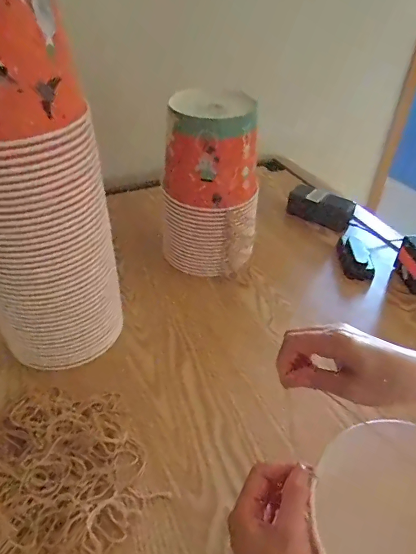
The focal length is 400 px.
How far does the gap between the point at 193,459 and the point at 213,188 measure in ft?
1.21

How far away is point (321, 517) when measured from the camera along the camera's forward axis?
0.36 meters

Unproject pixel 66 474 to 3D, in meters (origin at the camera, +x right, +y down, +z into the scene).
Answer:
(-0.146, 0.205, 0.417)

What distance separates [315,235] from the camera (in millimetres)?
790

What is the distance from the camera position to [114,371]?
0.55m

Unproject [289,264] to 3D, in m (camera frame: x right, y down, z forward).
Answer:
(0.146, -0.022, 0.725)

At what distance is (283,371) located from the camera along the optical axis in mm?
355

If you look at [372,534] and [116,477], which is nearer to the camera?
[372,534]

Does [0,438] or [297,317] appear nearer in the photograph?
[0,438]

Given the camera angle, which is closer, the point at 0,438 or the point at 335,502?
the point at 335,502

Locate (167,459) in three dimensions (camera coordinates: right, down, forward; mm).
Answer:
(-45, 205, 453)

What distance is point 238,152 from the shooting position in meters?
0.58

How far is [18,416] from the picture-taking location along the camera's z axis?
468mm

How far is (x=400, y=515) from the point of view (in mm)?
343

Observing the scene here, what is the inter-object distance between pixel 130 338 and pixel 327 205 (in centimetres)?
47.6

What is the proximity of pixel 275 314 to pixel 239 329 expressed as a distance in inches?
2.84

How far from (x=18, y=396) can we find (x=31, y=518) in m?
0.15

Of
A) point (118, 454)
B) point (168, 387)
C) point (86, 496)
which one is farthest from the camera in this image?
point (168, 387)

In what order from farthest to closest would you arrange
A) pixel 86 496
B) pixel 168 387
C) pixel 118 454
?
pixel 168 387 > pixel 118 454 > pixel 86 496

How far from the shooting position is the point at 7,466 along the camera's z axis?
40.9 centimetres

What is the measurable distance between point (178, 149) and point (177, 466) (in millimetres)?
417

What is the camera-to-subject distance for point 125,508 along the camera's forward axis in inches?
16.06

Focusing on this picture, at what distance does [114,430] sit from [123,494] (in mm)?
73
